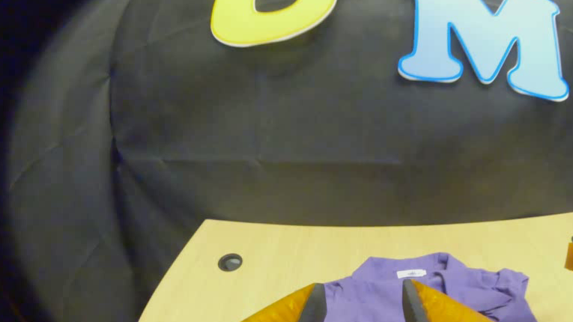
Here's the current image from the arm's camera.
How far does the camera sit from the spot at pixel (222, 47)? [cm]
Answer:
49.4 cm
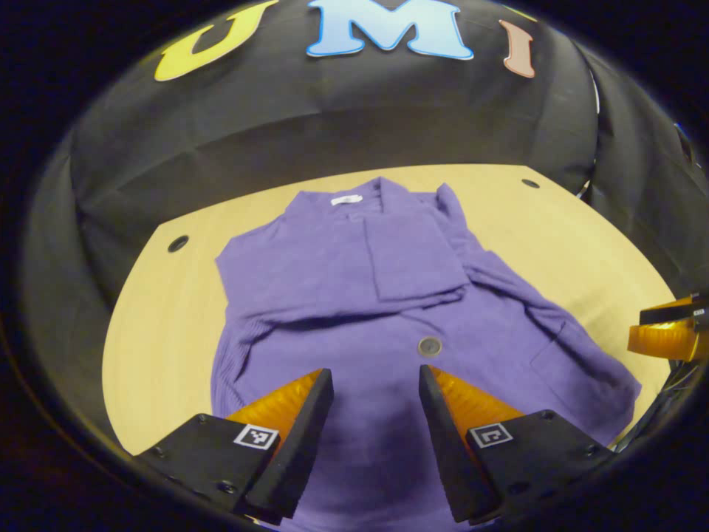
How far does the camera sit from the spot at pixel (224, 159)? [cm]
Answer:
47.6 cm
